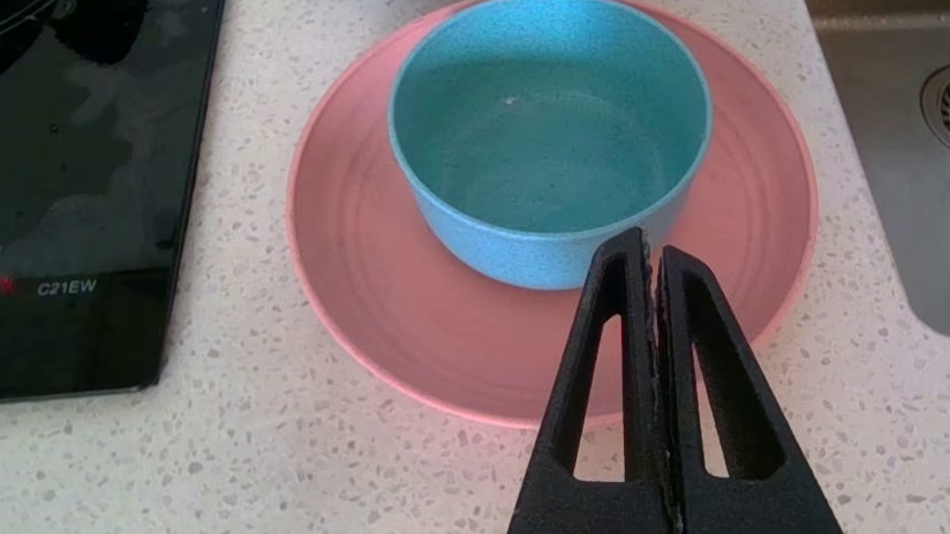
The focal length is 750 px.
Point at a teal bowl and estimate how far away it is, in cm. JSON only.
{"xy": [552, 114], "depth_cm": 31.5}
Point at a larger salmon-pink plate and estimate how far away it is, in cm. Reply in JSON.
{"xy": [455, 333], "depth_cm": 28.1}
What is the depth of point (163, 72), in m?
0.345
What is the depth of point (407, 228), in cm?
30.2
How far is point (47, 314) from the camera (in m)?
0.287
